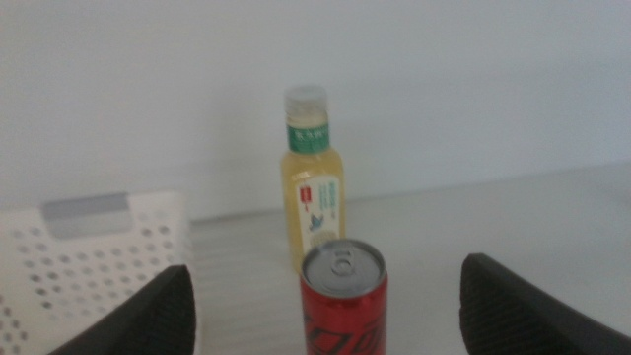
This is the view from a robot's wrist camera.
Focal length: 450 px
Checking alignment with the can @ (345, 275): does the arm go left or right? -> right
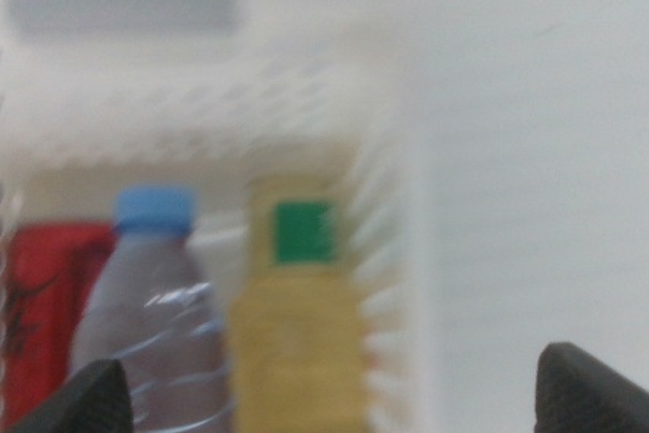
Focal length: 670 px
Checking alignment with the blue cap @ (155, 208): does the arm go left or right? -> left
